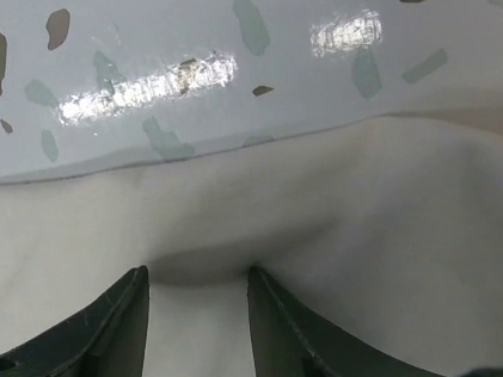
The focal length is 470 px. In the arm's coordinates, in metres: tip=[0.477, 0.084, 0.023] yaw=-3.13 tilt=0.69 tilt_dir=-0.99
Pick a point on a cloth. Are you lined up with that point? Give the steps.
Cloth: at (422, 230)
Where the gripper would land if it went straight down: (212, 266)
Error right in the image ≈ 0.062 m
Error up in the image ≈ 0.021 m
Image right, in the arm's axes = (cos(yaw), sin(yaw)) = (cos(-3.13), sin(-3.13)) = (-1.000, -0.012)
Image up, in the arm's axes = (-sin(yaw), cos(yaw)) = (0.012, -1.000)
Move = error right × image right + error up × image up = 0.062 × (-1.000, -0.012) + 0.021 × (0.012, -1.000) = (-0.062, -0.022) m
New position = tip + move = (0.477, 0.084) + (-0.062, -0.022) = (0.415, 0.062) m
Length of the move = √((-0.062)² + (-0.022)²) = 0.066 m
Lined up (within 0.02 m)? 0.066 ≥ 0.02, so no
